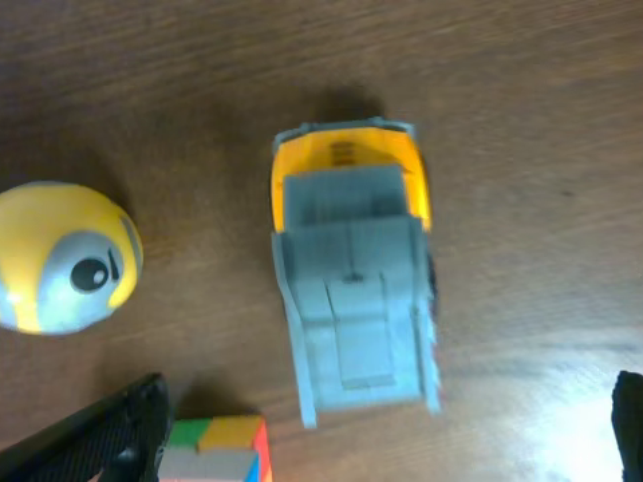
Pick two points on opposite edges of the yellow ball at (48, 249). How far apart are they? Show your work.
Real span ≈ 5.5 cm
Endpoints: (48, 182), (48, 334)
Apparent span = 334 - 182 = 152 px
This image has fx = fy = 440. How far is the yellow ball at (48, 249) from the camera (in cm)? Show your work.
Distance = focal length · real span / apparent span = 440 · 5.5 / 152 = 15.9 cm
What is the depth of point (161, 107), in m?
0.195
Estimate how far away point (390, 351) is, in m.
0.145
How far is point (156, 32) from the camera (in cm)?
19.2
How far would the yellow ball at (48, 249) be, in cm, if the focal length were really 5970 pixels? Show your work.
Distance = focal length · real span / apparent span = 5970 · 5.5 / 152 = 216.0 cm
